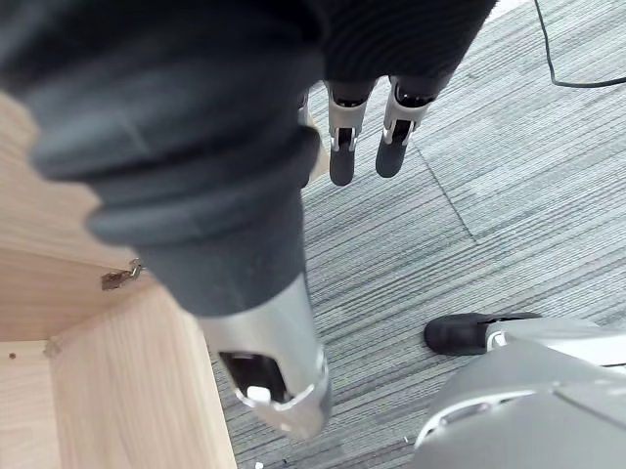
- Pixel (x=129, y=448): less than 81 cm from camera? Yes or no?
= Yes.
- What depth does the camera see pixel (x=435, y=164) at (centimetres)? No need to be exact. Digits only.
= 61
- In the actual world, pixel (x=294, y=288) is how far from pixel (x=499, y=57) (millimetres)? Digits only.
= 810
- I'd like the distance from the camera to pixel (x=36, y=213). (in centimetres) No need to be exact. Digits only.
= 37
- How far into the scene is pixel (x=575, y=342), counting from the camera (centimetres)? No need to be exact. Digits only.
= 23
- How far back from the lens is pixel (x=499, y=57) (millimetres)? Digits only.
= 625
